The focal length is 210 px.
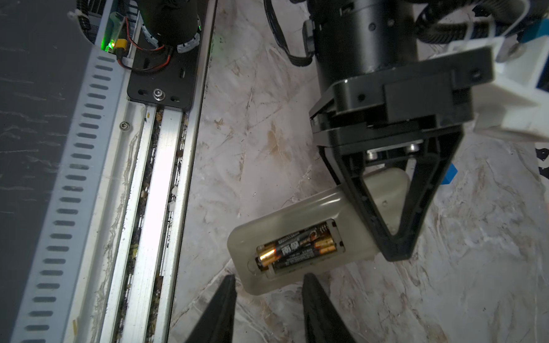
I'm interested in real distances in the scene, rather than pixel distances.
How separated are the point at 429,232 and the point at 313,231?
0.313 m

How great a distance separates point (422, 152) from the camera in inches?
4.51

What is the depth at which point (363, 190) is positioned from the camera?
0.123 metres

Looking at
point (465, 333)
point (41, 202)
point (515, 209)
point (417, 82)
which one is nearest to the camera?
point (417, 82)

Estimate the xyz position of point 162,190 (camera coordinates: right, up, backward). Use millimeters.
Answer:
(-131, -21, -241)

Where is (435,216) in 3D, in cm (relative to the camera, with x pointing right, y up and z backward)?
(26.9, -7.0, -35.8)

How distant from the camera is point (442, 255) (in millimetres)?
350

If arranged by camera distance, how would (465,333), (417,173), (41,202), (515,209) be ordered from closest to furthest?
(417,173)
(41,202)
(465,333)
(515,209)

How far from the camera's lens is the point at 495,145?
1.433 ft

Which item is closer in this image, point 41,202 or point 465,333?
point 41,202

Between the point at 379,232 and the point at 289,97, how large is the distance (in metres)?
0.229

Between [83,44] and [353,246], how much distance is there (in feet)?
1.133

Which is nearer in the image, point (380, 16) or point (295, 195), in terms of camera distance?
point (380, 16)

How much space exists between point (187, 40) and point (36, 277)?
0.281m

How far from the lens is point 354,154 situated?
0.116 metres

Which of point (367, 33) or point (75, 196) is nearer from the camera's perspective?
point (367, 33)

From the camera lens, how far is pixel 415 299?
12.65 inches

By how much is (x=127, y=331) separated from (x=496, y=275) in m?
0.565

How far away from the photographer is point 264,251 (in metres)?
0.143

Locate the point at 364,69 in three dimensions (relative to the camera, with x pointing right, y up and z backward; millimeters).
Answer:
(45, 49, -106)

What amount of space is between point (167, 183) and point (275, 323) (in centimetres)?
20.3

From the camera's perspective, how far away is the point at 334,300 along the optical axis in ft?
0.927

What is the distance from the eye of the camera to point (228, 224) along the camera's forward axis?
257 mm
